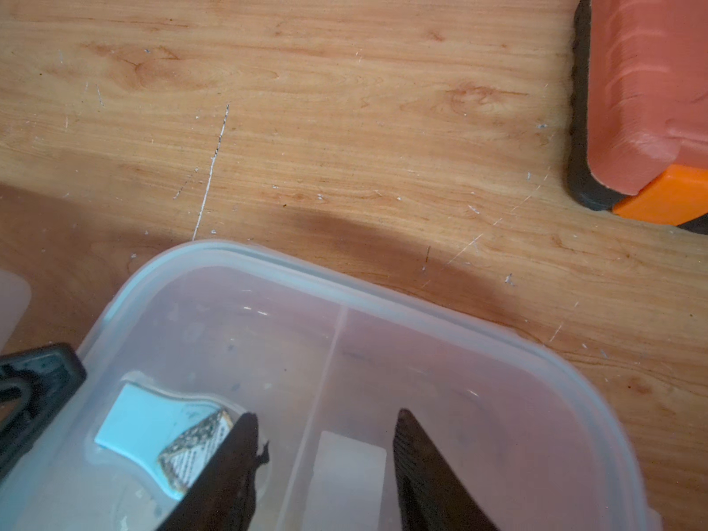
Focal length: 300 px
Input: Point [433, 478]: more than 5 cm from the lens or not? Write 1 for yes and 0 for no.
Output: 1
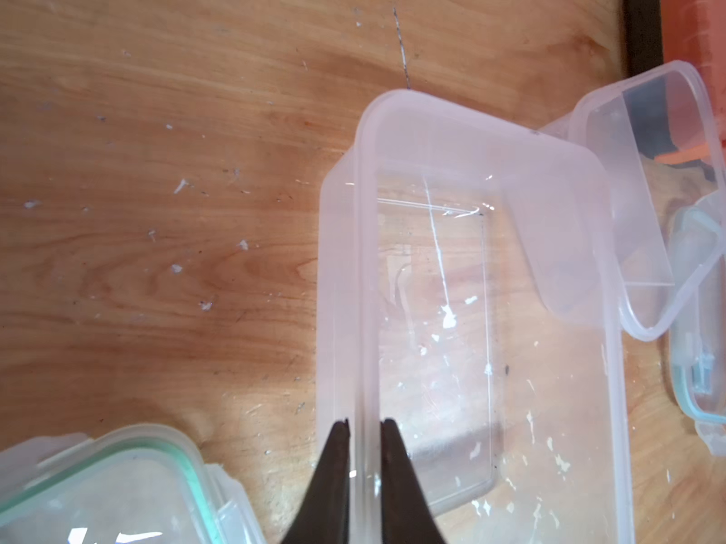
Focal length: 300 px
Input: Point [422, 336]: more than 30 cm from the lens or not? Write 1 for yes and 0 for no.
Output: 0
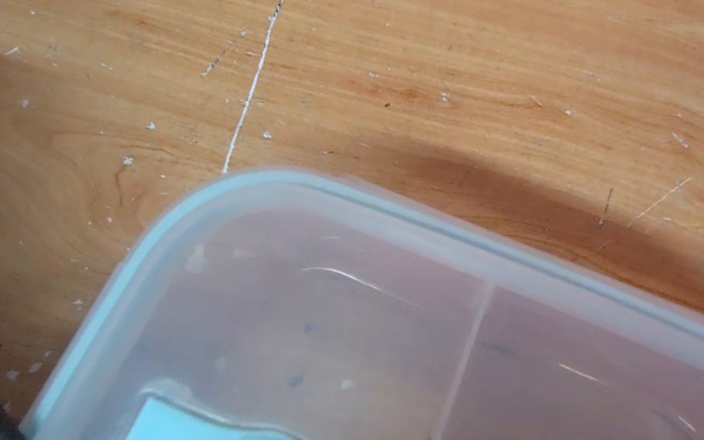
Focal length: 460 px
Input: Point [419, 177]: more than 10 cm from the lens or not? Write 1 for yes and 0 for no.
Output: 1
